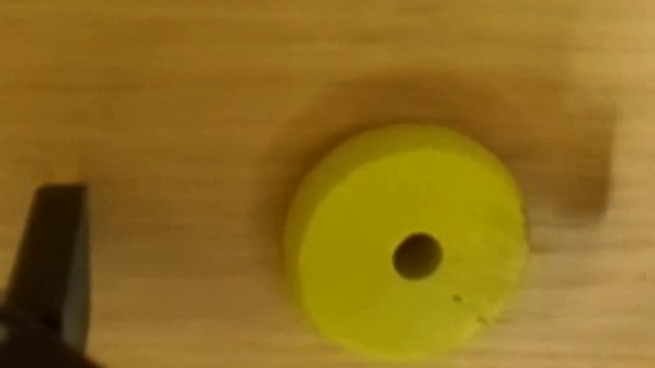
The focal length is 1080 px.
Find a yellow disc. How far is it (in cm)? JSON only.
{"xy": [405, 229], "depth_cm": 15.9}
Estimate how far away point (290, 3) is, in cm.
15.8
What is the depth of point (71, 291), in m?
0.131
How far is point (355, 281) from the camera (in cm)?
16.2
